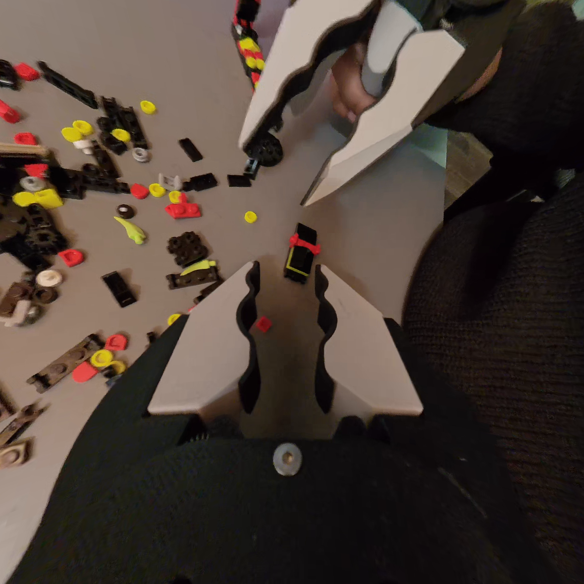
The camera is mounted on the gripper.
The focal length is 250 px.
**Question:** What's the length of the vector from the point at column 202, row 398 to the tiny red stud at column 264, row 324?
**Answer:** I'd say 9.1cm.

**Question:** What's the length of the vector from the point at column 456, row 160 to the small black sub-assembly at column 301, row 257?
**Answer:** I'd say 213.3cm.

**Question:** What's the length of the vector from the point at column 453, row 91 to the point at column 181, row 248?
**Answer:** I'd say 16.1cm.

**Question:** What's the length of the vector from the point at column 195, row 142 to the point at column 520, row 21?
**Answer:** I'd say 26.1cm.

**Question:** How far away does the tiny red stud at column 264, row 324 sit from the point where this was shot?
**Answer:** Estimated at 15.5cm.

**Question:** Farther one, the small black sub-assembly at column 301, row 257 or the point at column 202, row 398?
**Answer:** The small black sub-assembly at column 301, row 257 is the farther one.

